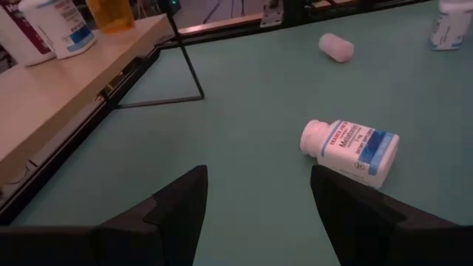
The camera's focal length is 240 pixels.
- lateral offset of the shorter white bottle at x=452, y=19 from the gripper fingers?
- 281 millimetres right
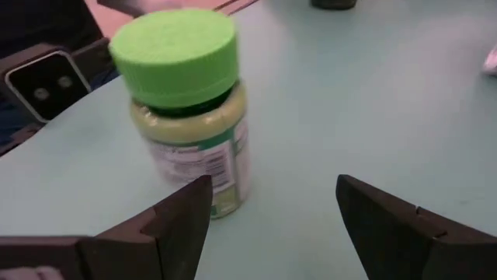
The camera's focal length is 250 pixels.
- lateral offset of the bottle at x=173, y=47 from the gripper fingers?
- 34 millimetres left
